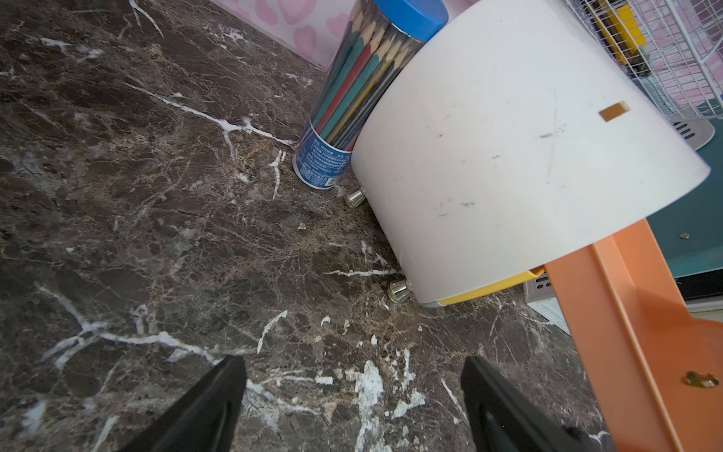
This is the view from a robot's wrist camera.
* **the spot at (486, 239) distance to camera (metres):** 0.18
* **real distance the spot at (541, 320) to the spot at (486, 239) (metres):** 0.40
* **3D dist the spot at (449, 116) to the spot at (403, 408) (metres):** 0.27
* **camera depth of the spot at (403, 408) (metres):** 0.27
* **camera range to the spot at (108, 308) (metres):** 0.19
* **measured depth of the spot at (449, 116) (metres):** 0.18
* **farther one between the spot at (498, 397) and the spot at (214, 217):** spot at (214, 217)
